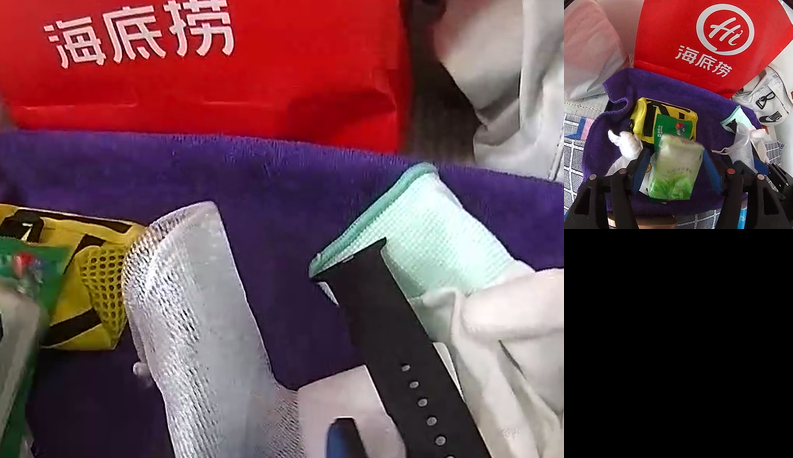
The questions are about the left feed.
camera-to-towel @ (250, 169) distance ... 21.6 centimeters
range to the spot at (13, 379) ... 14.2 centimeters
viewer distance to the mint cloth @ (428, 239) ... 16.9 centimeters
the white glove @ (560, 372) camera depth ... 11.6 centimeters
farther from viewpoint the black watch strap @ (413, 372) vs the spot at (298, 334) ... the spot at (298, 334)
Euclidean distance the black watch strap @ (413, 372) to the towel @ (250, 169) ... 12.3 centimeters
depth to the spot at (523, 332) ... 12.0 centimeters
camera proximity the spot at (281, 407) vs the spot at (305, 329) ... the spot at (281, 407)
